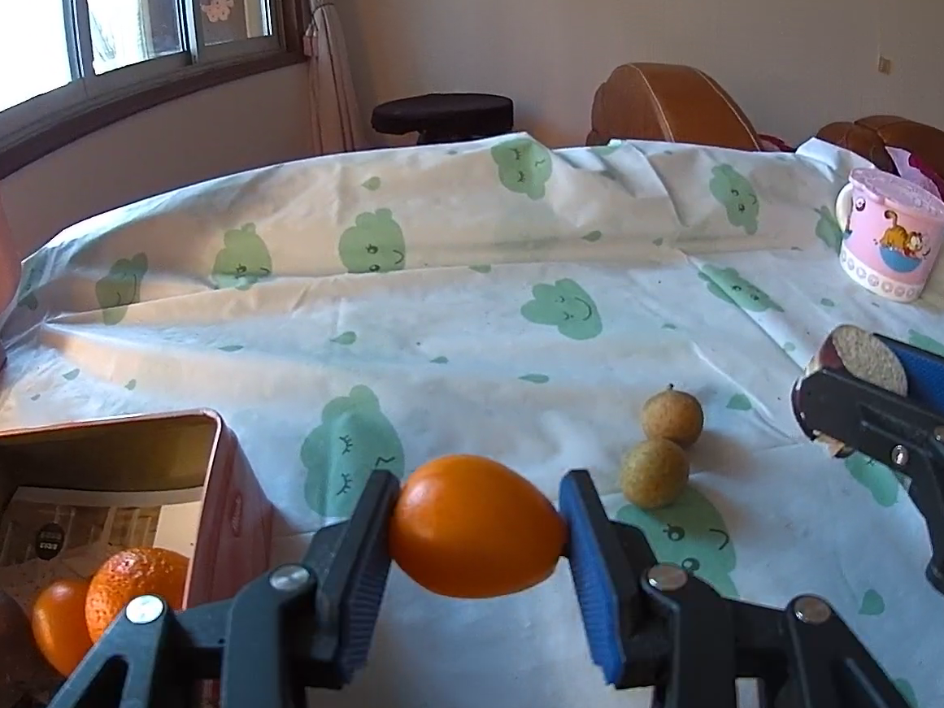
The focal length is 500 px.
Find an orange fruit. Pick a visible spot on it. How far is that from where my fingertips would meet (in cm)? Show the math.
Where the fingertips would meet: pixel (478, 487), depth ≈ 13.1 cm
Orange fruit: pixel (472, 530), depth ≈ 9.7 cm
Ahead = object depth − fingertip depth = 9.7 − 13.1 = -3.4 cm
Right of the fingertips ≈ -0.1 cm
Down from the fingertips ≈ 0.0 cm
Distance = √(ahead² + right² + down²) = √((-3.4)² + (-0.1)² + 0.0²) = 3.4 cm
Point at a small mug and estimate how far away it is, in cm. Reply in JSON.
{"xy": [892, 221], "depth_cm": 26.7}
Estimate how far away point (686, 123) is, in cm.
109.2
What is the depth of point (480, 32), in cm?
198.2
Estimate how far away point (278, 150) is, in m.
1.804
